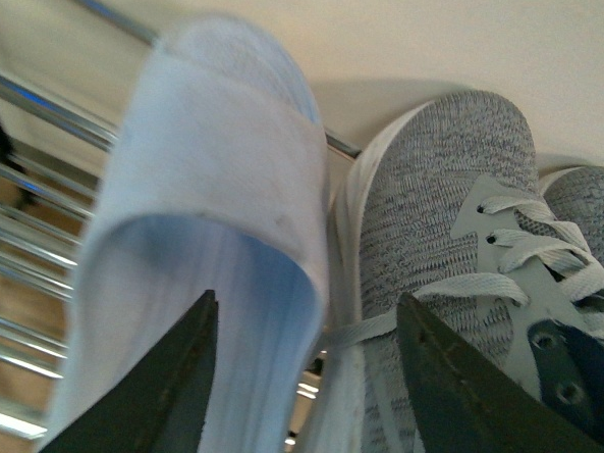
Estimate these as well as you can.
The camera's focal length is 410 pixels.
Aligning the TCP with the pale grey shoe near column 573, row 192 requires a shift to the right.
